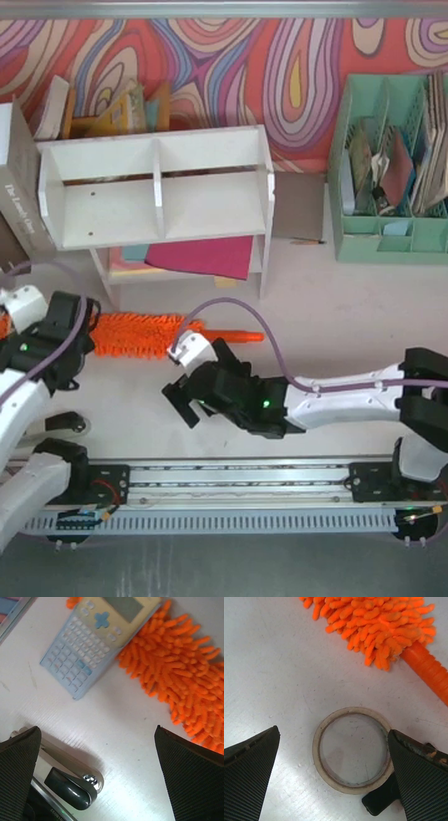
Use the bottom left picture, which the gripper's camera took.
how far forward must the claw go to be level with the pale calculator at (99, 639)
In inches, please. Around 5.0 inches forward.
